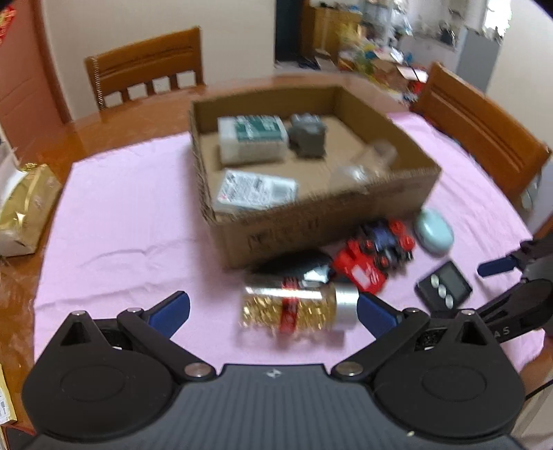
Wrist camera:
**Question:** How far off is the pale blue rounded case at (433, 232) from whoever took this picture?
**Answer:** ~25.3 cm

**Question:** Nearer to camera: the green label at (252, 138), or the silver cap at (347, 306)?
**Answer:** the silver cap

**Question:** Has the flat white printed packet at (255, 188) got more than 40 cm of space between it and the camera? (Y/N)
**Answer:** N

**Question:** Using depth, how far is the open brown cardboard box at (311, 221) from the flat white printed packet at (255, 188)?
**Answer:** ~8.3 cm

